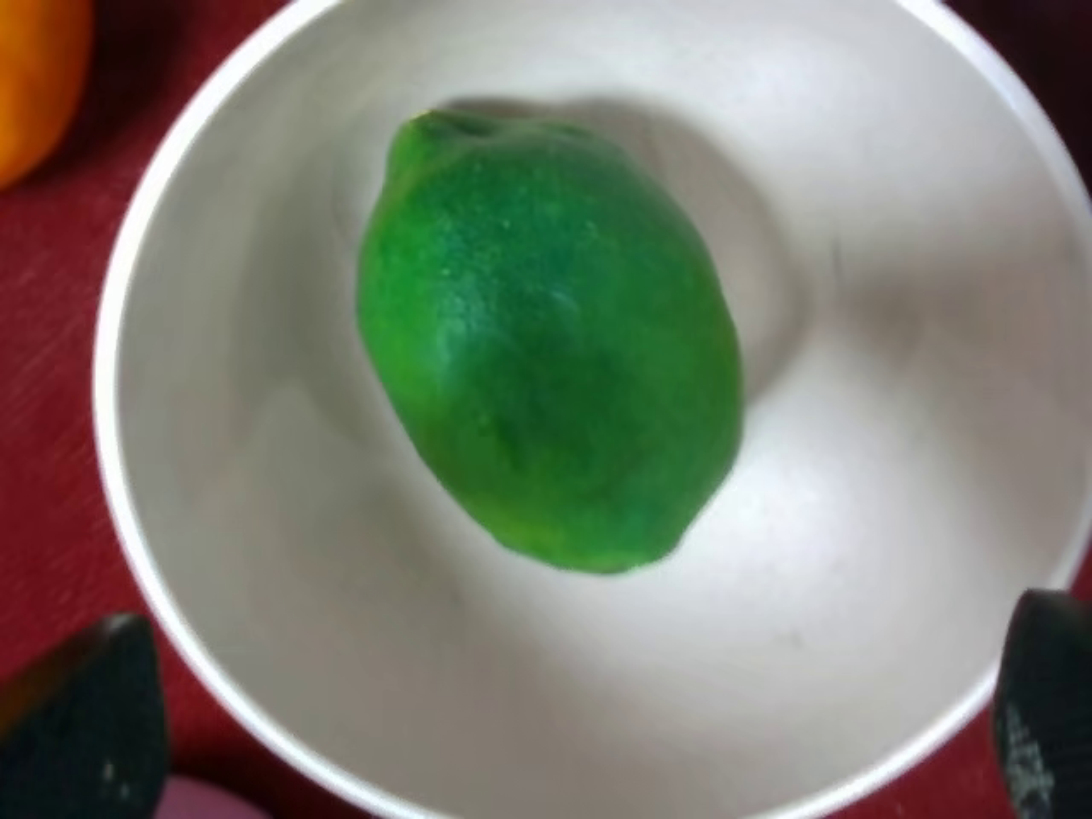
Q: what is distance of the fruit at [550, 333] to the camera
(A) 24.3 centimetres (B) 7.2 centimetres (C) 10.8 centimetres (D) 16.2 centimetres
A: (D)
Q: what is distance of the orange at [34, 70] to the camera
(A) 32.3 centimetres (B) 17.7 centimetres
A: (B)
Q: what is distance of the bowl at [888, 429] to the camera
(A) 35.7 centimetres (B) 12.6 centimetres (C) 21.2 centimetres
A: (C)
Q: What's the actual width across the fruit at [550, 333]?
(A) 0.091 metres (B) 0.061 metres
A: (B)
